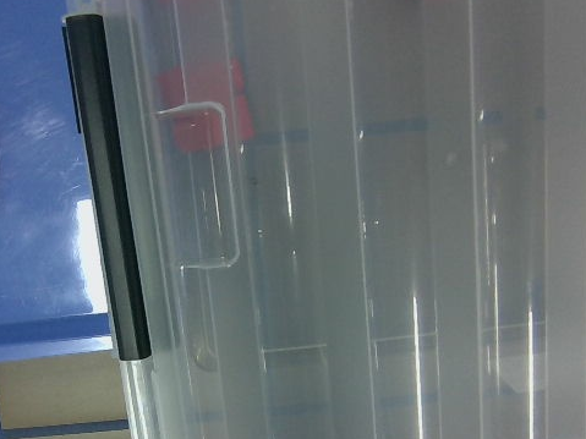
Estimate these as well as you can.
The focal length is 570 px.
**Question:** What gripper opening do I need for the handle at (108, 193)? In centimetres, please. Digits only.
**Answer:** 1.7

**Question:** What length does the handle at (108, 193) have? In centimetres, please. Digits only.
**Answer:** 17.4

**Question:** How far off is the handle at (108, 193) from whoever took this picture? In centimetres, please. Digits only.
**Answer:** 28.6

